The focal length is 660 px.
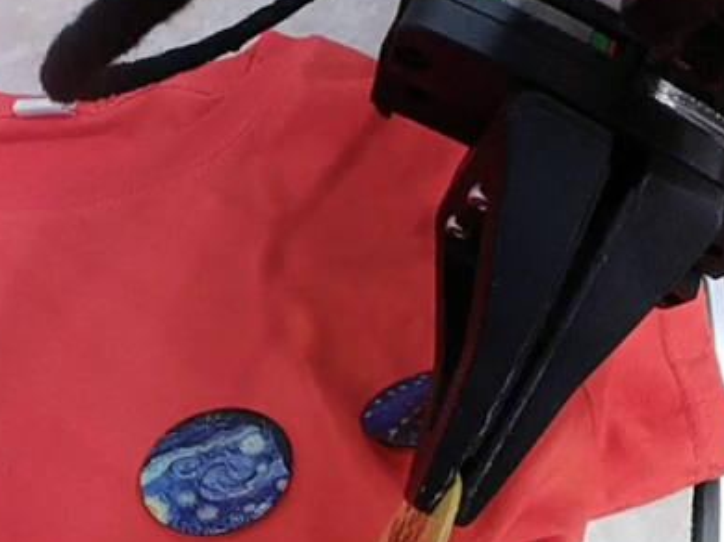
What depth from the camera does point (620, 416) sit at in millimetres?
201

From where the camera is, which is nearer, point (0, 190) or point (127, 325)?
point (127, 325)

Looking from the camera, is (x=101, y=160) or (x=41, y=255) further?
(x=101, y=160)

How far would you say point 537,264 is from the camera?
0.108 meters

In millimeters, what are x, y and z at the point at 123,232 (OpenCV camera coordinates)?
(-88, -14, 231)

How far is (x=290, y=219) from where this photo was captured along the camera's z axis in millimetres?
237

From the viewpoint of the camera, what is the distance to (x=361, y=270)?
0.228 meters

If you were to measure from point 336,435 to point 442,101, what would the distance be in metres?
0.108

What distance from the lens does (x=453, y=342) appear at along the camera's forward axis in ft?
0.448

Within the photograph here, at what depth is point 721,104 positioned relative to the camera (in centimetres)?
11.4

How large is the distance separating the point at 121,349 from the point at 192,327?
0.98 inches

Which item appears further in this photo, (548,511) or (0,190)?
(0,190)

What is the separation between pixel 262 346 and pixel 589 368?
0.123 metres

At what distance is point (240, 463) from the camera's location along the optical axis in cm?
18.6

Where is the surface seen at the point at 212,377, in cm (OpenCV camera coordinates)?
(-4.7, 3.4, 20.3)

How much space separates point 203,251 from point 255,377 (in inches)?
2.07

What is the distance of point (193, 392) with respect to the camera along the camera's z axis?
199mm

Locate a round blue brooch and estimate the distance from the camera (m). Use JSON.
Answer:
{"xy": [216, 470], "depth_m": 0.184}
